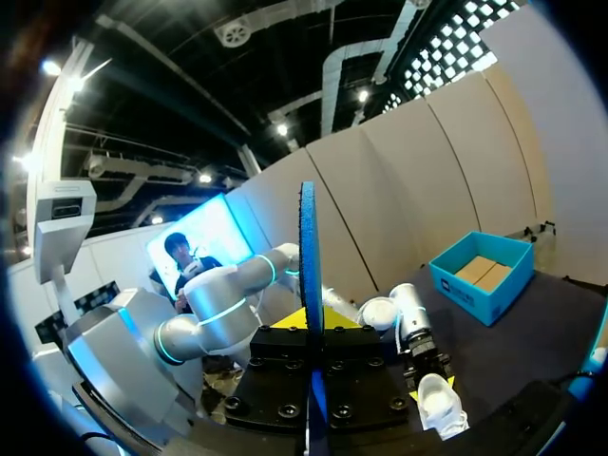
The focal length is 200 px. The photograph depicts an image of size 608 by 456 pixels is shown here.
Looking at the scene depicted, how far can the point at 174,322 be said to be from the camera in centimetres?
35.7

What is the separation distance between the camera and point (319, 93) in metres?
4.249

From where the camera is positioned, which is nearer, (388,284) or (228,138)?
(388,284)

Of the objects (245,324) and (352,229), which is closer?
(245,324)

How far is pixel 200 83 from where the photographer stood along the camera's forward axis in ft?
8.099

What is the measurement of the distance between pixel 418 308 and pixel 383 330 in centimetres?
12.3

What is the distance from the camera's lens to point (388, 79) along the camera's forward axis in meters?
4.029

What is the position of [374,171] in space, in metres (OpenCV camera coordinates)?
(0.581, -0.629, 1.903)

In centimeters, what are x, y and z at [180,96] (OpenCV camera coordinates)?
(-258.0, -259.3, 243.5)

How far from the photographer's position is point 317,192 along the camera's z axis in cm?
192.1

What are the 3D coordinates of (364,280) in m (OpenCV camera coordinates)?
(0.499, 0.503, 2.052)

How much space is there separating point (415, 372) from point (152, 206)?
6046 mm

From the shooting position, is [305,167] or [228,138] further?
[228,138]

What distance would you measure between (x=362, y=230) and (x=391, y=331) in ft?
4.452

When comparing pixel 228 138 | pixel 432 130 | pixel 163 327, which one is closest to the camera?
pixel 163 327

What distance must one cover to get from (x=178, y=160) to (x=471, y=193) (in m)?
6.119

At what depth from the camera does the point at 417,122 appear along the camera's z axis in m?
1.658

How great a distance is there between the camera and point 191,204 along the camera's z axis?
5.086 m

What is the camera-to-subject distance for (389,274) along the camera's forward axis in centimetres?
203.1

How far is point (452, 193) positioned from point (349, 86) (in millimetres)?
4411

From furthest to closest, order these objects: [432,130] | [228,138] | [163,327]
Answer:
[228,138], [432,130], [163,327]

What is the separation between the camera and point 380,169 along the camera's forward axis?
1.904 metres

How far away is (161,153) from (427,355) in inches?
216.03
